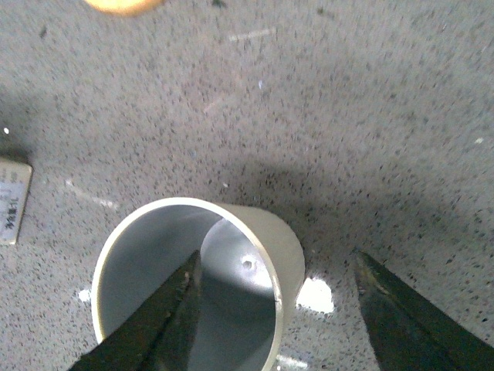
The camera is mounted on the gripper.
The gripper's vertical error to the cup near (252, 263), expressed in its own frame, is 7 centimeters down.
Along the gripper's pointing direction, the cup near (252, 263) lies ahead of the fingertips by 8 centimeters.
